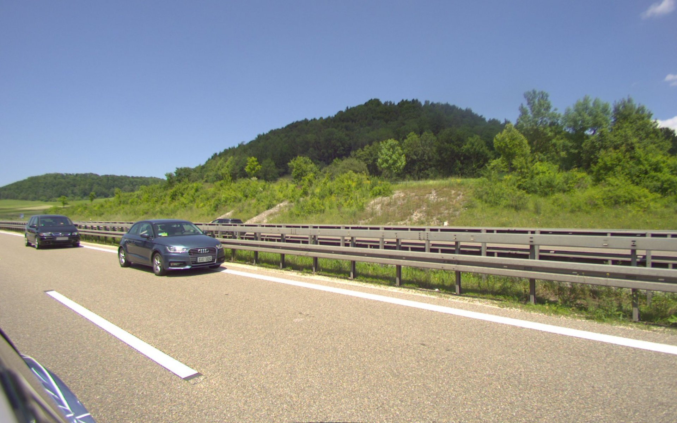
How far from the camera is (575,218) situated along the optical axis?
24668 millimetres

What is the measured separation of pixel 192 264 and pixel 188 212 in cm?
6184

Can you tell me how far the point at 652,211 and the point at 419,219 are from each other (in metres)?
16.0

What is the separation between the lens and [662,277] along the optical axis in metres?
4.76

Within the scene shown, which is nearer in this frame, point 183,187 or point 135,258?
point 135,258

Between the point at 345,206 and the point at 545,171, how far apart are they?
2059 cm

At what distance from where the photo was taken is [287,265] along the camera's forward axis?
10.5m

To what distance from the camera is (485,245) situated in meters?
7.50

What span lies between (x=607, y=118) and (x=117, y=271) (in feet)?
164

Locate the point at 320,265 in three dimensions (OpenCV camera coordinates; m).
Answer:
(-0.34, 1.50, 9.71)

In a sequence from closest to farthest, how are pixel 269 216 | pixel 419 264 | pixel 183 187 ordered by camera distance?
pixel 419 264, pixel 269 216, pixel 183 187

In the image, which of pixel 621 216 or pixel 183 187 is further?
pixel 183 187

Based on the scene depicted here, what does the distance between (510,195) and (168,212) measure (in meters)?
59.6

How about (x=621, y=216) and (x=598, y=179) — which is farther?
(x=598, y=179)

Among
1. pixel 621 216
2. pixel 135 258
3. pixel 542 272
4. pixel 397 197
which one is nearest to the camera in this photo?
pixel 542 272

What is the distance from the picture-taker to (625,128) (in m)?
37.9

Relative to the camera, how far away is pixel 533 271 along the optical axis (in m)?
5.71

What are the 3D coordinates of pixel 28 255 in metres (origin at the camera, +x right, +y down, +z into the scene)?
(-12.65, 1.81, 14.58)

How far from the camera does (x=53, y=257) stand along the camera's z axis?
13466mm

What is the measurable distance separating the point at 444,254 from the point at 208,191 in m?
68.8

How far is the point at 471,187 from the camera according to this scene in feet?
120

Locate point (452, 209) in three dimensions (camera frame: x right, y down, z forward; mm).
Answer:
(10957, -74, 32337)

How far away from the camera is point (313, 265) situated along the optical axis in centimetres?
950
